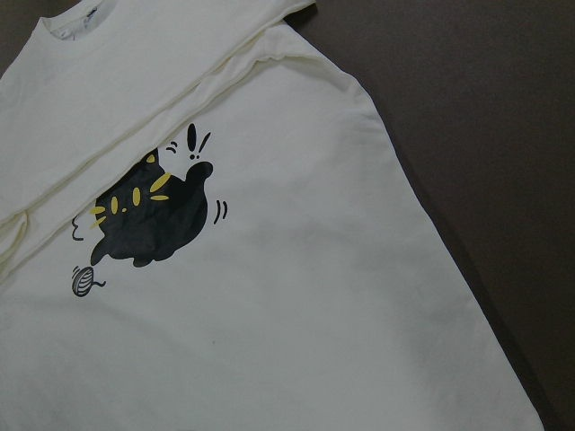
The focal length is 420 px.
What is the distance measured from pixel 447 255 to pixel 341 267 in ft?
0.248

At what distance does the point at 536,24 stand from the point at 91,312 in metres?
0.452

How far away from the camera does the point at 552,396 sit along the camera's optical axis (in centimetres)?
24.5

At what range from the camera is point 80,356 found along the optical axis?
403 millimetres

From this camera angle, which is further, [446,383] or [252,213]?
[252,213]

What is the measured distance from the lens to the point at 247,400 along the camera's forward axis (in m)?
0.322

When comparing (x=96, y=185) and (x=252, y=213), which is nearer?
(x=252, y=213)

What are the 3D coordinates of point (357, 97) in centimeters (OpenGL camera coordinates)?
(5.6, 9.5, -33.8)

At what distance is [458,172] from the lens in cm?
29.5

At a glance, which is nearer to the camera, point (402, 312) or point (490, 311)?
point (490, 311)

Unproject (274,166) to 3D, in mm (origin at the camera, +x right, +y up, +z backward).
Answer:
(-12, 41, -357)

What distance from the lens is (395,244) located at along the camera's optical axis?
300 mm

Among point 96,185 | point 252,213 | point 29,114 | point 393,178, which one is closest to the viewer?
point 393,178

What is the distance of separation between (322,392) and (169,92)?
31.9 centimetres

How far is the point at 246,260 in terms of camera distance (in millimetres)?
348

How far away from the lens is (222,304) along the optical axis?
1.145 feet

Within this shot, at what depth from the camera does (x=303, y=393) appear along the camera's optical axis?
30.5cm

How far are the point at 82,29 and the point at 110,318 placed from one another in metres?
0.364

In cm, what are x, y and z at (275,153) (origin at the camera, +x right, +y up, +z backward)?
(-1.1, 5.2, -35.9)

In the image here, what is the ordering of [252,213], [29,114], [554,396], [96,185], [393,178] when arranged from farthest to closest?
[29,114]
[96,185]
[252,213]
[393,178]
[554,396]

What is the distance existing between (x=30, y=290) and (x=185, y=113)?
0.261 m

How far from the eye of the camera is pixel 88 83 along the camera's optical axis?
48.8 cm

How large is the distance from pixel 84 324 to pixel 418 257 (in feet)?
1.068
